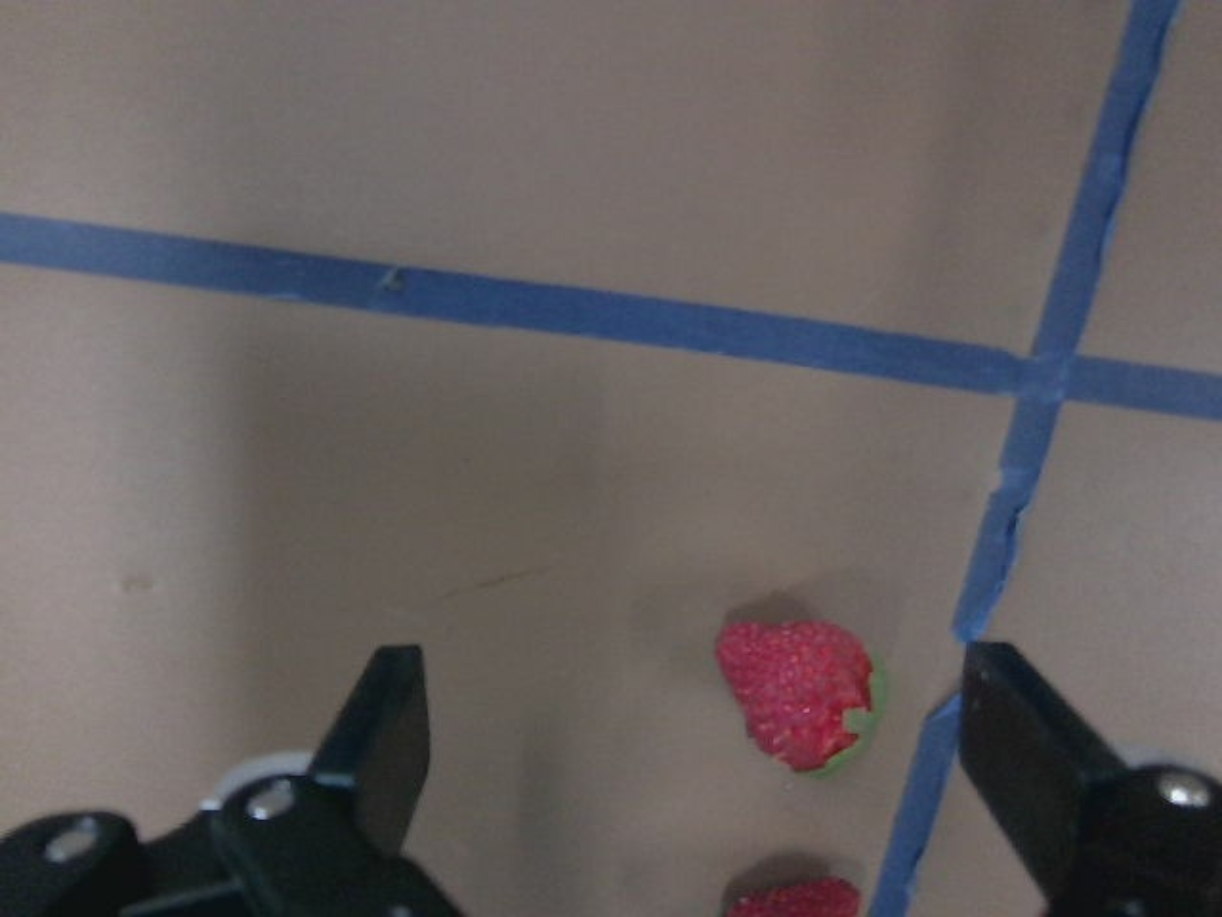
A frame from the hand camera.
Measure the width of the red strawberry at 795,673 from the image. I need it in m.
0.028 metres
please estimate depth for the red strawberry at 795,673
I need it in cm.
18.2 centimetres
